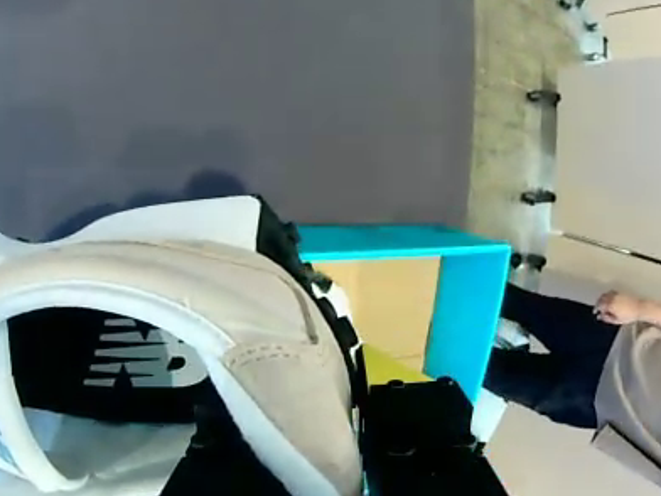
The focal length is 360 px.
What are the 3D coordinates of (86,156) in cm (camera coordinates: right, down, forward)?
(-29.5, -10.3, 34.5)

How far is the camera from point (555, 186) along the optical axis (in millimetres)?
1479

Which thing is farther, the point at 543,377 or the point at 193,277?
the point at 543,377

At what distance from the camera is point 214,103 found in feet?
1.245

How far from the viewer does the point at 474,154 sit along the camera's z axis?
1405 mm

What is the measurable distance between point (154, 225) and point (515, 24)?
6.222ft

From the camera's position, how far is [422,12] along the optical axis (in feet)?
1.387

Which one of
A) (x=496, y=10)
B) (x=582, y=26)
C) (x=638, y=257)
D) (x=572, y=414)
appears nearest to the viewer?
(x=572, y=414)

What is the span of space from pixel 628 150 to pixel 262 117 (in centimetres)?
148.1

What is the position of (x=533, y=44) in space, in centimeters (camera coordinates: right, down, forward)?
(105.3, -102.2, 138.8)

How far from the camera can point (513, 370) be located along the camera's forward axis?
3.251 ft

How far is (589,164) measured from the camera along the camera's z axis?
1.261 m

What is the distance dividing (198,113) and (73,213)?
20.3 cm

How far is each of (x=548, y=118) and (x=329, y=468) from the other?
1.977 meters

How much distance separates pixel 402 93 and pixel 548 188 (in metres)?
1.592

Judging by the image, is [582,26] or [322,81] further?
[582,26]

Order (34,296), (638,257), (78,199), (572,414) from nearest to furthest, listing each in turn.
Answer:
(34,296) < (78,199) < (572,414) < (638,257)

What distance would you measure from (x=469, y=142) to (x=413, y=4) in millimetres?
228

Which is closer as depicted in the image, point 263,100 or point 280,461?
point 280,461

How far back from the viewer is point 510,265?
164.4cm

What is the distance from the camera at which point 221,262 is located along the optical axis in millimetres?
92

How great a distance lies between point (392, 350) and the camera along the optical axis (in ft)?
1.770

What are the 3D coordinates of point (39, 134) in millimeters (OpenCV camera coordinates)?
(-364, -130, 315)
